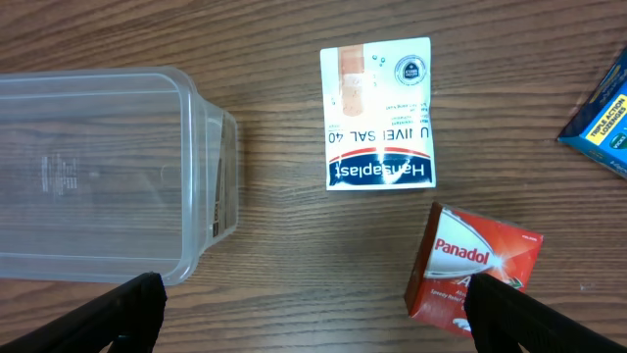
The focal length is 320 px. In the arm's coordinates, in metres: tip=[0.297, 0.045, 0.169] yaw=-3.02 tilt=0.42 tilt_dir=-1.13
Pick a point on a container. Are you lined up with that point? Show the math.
Container: at (119, 143)
Spot straight below the gripper: (341, 210)
Offset right in the picture ≈ -0.216 m
Offset up in the picture ≈ 0.060 m
Picture right, in the arm's axes = (cos(yaw), sin(yaw)) = (cos(-3.02), sin(-3.02)) = (-0.993, -0.121)
Picture up, in the arm's axes = (-sin(yaw), cos(yaw)) = (0.121, -0.993)
Move = offset right × picture right + offset up × picture up = -0.216 × (-0.993, -0.121) + 0.060 × (0.121, -0.993) = (0.222, -0.033) m
Goal = tip + move = (0.297, 0.045) + (0.222, -0.033) = (0.519, 0.012) m
Length of the move = √(0.222² + (-0.033)²) = 0.224 m
Lined up (within 0.02 m)? 0.224 ≥ 0.02, so no
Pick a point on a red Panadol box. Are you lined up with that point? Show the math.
Red Panadol box: at (473, 244)
Spot straight below the gripper: (341, 210)
Offset right in the picture ≈ 0.097 m
Offset up in the picture ≈ -0.018 m
Picture right, in the arm's axes = (cos(yaw), sin(yaw)) = (cos(-3.02), sin(-3.02)) = (-0.993, -0.121)
Picture up, in the arm's axes = (-sin(yaw), cos(yaw)) = (0.121, -0.993)
Move = offset right × picture right + offset up × picture up = 0.097 × (-0.993, -0.121) + (-0.018) × (0.121, -0.993) = (-0.098, 0.006) m
Goal = tip + move = (0.297, 0.045) + (-0.098, 0.006) = (0.199, 0.051) m
Length of the move = √((-0.098)² + 0.006²) = 0.098 m
Lined up (within 0.02 m)? 0.098 ≥ 0.02, so no
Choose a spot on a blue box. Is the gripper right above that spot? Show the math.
Blue box: at (595, 131)
Spot straight below the gripper: (341, 210)
Offset right in the picture ≈ 0.172 m
Offset up in the picture ≈ 0.062 m
Picture right, in the arm's axes = (cos(yaw), sin(yaw)) = (cos(-3.02), sin(-3.02)) = (-0.993, -0.121)
Picture up, in the arm's axes = (-sin(yaw), cos(yaw)) = (0.121, -0.993)
Move = offset right × picture right + offset up × picture up = 0.172 × (-0.993, -0.121) + 0.062 × (0.121, -0.993) = (-0.163, -0.082) m
Goal = tip + move = (0.297, 0.045) + (-0.163, -0.082) = (0.134, -0.037) m
Length of the move = √((-0.163)² + (-0.082)²) = 0.182 m
Lined up (within 0.02 m)? 0.182 ≥ 0.02, so no
